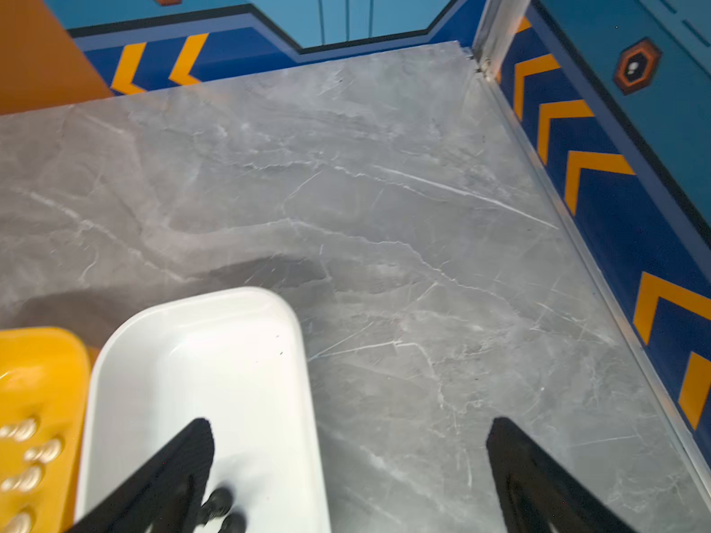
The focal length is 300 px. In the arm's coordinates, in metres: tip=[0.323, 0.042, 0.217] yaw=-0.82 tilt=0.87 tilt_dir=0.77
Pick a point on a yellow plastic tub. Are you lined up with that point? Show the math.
Yellow plastic tub: pixel (7, 380)
Spot straight below the gripper: (352, 410)
Offset right in the image ≈ -0.330 m
Offset up in the image ≈ 0.027 m
Image right, in the arm's axes = (cos(yaw), sin(yaw)) = (cos(-0.82), sin(-0.82)) = (0.682, -0.731)
Image up, in the arm's axes = (-sin(yaw), cos(yaw)) = (0.731, 0.682)
Move = offset right · image right + offset up · image up = -0.330 · (0.682, -0.731) + 0.027 · (0.731, 0.682) = (-0.205, 0.260) m
Goal = tip + move = (0.323, 0.042) + (-0.205, 0.260) = (0.118, 0.302) m
Length of the move = √((-0.205)² + 0.260²) = 0.331 m
Lined up (within 0.02 m)? 0.331 ≥ 0.02, so no
